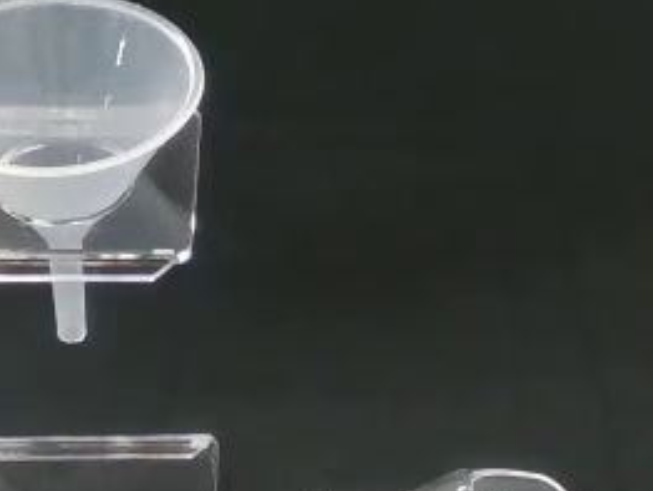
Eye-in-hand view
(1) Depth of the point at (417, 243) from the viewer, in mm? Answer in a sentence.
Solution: Relative to the camera, the point at (417, 243) sits at a depth of 735 mm.
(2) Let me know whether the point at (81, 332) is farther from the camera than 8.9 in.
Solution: Yes.
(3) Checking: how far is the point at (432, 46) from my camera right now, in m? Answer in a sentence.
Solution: From the viewpoint of this photo, the point at (432, 46) is 0.859 m away.
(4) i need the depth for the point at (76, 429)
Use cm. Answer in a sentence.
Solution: From the viewpoint of this photo, the point at (76, 429) is 64.3 cm away.
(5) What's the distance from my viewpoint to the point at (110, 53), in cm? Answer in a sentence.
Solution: The point at (110, 53) appears at a camera distance of 47.9 cm.
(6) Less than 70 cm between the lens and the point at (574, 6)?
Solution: No.
